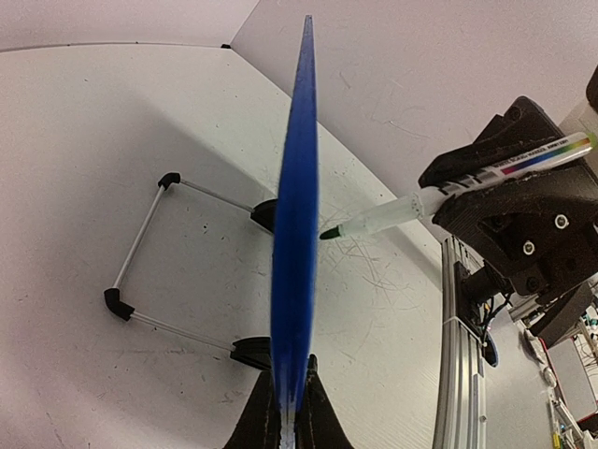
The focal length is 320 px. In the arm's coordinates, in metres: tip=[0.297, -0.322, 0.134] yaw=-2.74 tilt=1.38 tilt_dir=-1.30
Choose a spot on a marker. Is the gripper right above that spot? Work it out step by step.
Marker: at (422, 203)
Spot straight below the gripper: (175, 433)
Gap right in the image: about 0.013 m
Gap up in the image: about 0.041 m
Image right, in the arm's axes = (cos(yaw), sin(yaw)) = (cos(-2.74), sin(-2.74)) = (-0.920, -0.391)
Image up, in the arm's axes = (-sin(yaw), cos(yaw)) = (0.391, -0.920)
Move = gap right * image right + gap up * image up = 0.013 * (-0.920, -0.391) + 0.041 * (0.391, -0.920) = (0.004, -0.043) m
Goal = tip + move = (0.297, -0.322) + (0.004, -0.043) = (0.301, -0.365) m
Distance to move = sqrt(0.004^2 + (-0.043)^2) = 0.043 m
Lined up (within 0.02 m)? 0.043 >= 0.02, so no
